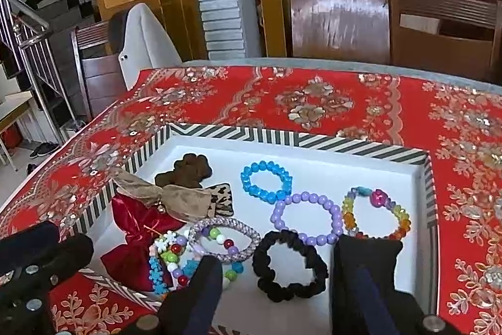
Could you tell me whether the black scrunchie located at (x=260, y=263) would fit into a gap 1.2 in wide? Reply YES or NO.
NO

